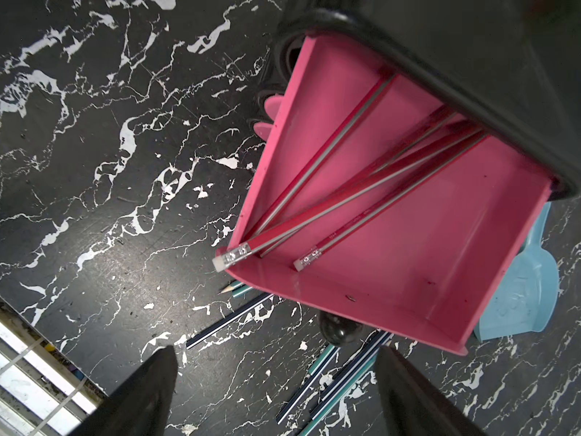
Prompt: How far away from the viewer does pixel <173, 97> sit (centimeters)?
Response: approx. 24.2 cm

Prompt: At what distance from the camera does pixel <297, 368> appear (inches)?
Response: approx. 11.7 in

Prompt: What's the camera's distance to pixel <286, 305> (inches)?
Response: approx. 11.4 in

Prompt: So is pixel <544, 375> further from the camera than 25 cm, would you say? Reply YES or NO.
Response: YES

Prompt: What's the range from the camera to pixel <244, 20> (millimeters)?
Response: approx. 257 mm

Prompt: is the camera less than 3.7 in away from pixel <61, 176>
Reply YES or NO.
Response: NO

